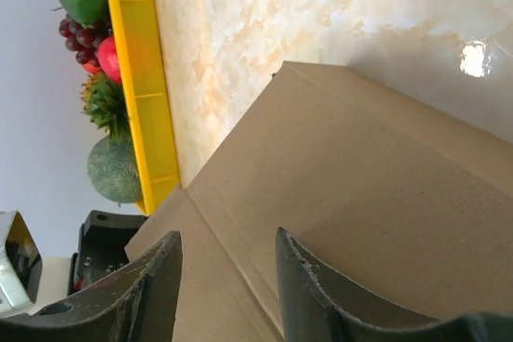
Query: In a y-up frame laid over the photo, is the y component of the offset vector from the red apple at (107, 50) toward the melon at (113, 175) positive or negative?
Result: negative
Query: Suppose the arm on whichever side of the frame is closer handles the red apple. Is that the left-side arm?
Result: yes
